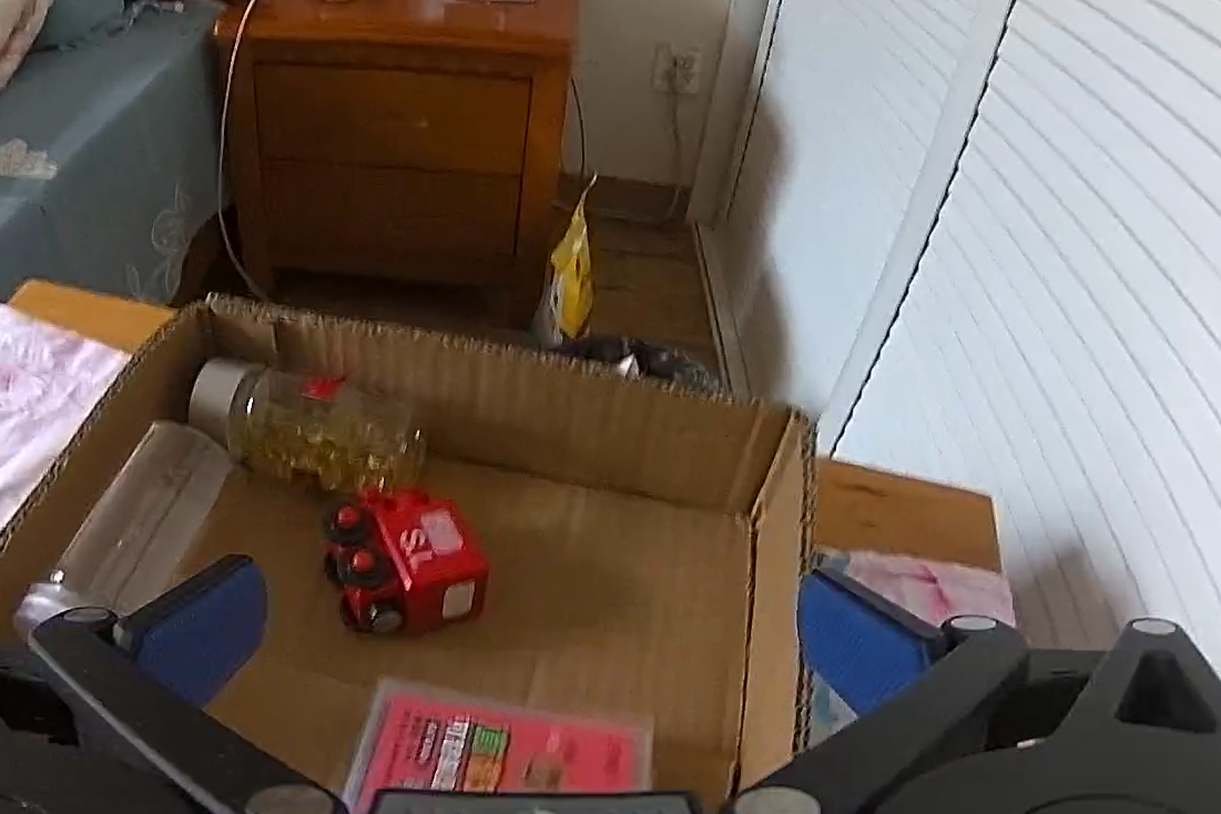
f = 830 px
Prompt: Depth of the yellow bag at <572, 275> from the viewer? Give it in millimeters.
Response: I'd say 988 mm.

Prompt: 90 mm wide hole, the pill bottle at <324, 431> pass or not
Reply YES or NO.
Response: YES.

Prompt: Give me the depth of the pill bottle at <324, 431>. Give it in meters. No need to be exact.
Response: The camera is 0.31 m from the pill bottle at <324, 431>.

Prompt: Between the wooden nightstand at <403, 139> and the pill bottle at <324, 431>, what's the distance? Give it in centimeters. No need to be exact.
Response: 85 cm

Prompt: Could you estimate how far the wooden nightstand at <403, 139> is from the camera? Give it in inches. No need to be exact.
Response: Around 43 in.

